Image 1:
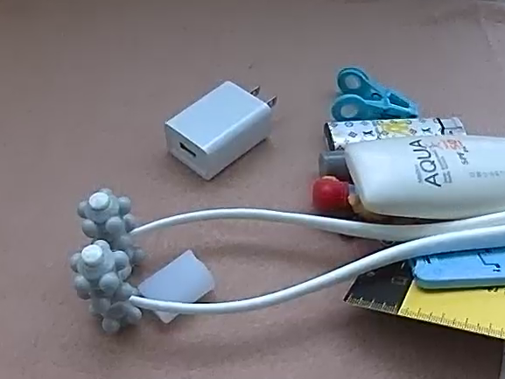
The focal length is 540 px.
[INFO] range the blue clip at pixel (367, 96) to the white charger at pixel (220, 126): 0.091 metres
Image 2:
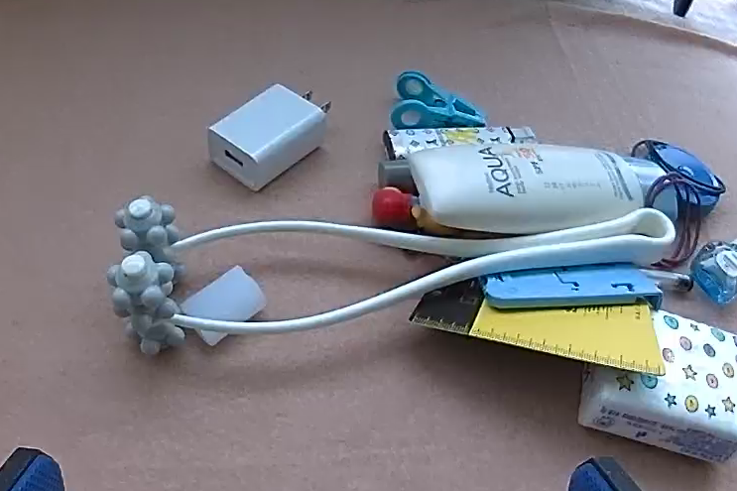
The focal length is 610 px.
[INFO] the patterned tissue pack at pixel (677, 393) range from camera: 0.200 metres
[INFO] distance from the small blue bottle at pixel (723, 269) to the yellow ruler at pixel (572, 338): 0.111 metres
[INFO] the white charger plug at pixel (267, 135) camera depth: 0.264 metres
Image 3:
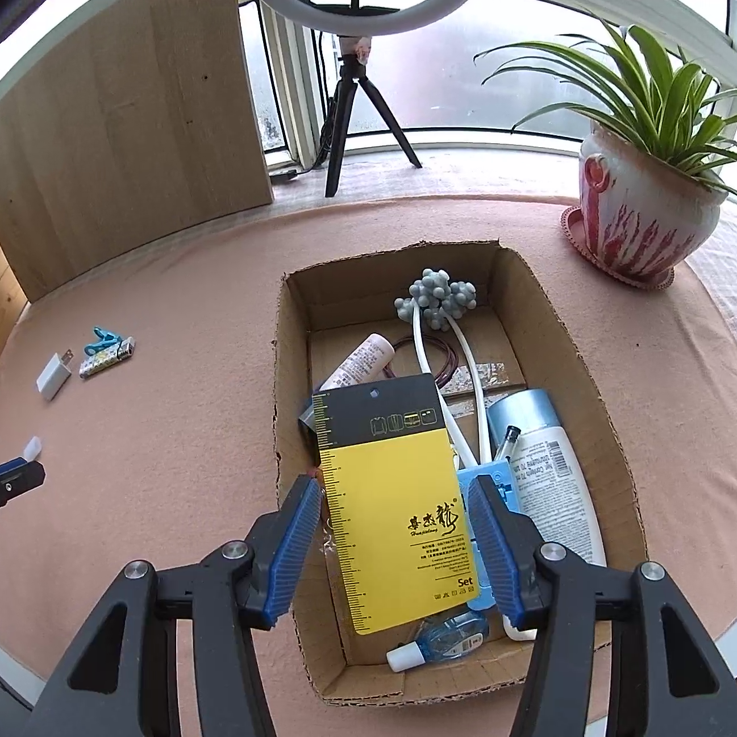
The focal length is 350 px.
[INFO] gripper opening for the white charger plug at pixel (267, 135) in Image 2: 0.053 metres
